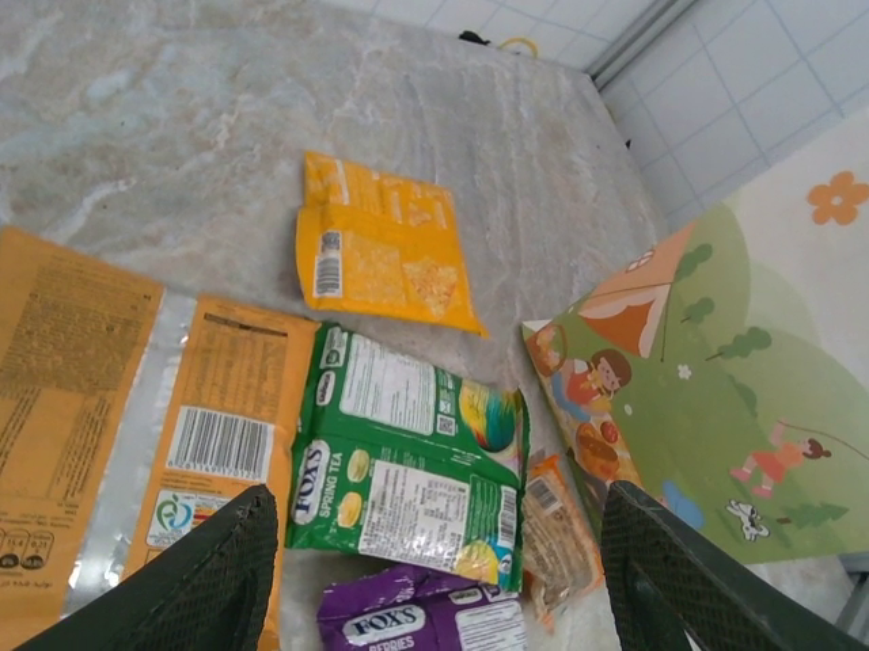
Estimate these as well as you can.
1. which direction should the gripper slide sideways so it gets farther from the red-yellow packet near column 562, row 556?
Left
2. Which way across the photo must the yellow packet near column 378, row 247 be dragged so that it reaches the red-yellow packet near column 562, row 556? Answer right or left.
Right
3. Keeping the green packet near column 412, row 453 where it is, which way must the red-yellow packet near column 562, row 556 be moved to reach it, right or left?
Left
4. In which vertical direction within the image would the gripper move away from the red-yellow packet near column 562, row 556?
Up
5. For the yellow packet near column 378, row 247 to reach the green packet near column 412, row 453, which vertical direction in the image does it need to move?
Down
